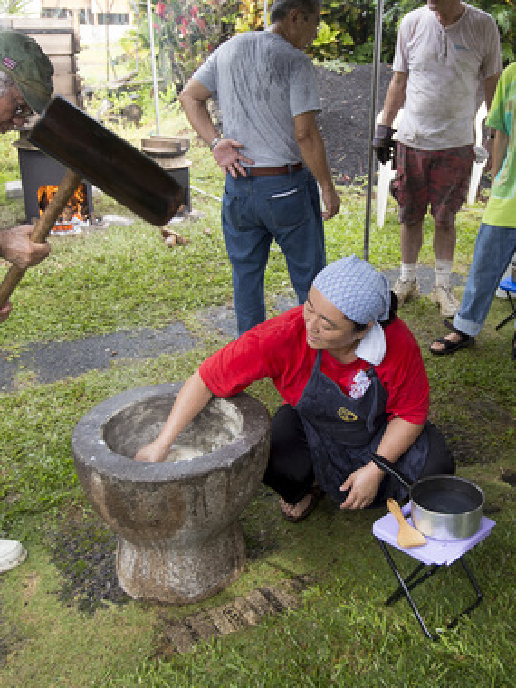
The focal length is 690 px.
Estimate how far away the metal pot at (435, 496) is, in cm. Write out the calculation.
Opposite edges: (372, 461), (483, 492)
Actual size ≈ 37.9 cm
Size in pixels = √((483 − 372)² + (492 − 461)²) = 115 px
Depth = focal length × actual size / size in pixels = 690 × 37.9 / 115 = 227.4 cm
